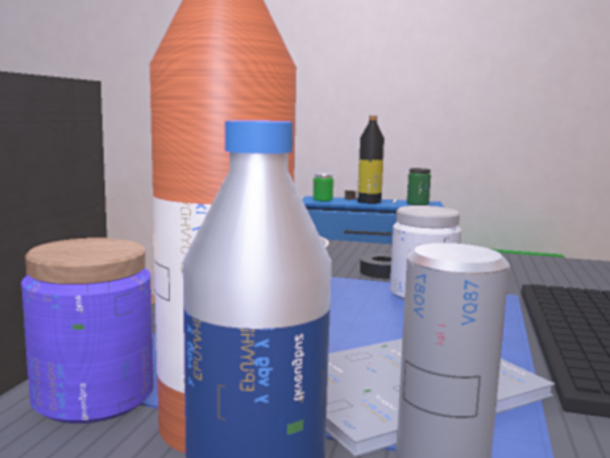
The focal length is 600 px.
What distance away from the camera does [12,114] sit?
86.4 cm

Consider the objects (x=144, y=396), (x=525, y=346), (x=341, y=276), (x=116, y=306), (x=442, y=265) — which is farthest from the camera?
(x=341, y=276)

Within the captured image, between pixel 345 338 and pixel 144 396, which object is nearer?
pixel 144 396

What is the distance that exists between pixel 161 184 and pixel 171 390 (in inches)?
4.94

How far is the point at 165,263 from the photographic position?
349 millimetres

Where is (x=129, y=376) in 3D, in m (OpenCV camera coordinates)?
(-0.119, 0.100, 0.400)

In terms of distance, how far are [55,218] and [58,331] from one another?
2.162 feet

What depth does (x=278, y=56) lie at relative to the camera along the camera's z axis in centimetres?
33.4

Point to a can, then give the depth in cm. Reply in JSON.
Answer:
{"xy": [449, 368], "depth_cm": 30.8}

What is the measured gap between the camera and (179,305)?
1.137 feet

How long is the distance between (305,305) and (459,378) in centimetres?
10.9

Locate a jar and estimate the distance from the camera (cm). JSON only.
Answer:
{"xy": [87, 329], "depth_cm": 37.7}

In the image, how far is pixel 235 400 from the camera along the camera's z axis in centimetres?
24.8

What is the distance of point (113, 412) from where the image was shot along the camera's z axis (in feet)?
1.296

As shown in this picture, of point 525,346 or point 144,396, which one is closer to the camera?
point 144,396

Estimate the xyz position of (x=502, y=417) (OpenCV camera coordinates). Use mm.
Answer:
(138, 132, 420)

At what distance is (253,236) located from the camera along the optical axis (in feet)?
0.796

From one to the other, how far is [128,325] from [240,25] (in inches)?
8.07

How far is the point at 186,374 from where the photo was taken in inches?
10.47
